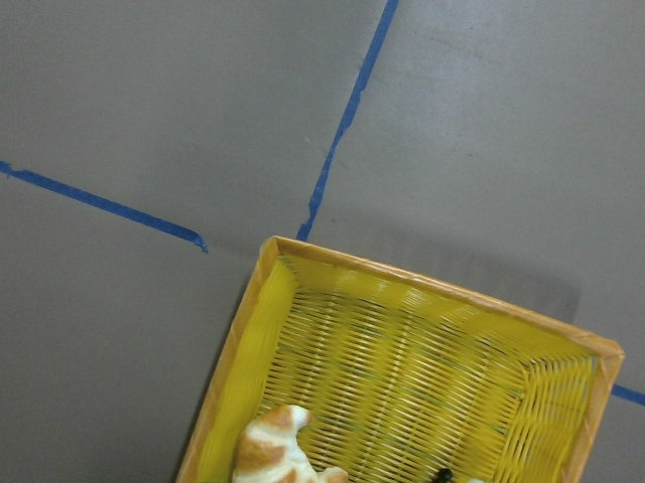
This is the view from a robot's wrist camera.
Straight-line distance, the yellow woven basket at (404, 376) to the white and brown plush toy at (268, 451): 129 millimetres.
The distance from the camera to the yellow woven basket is 406 millimetres.
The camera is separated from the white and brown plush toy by 363 millimetres.
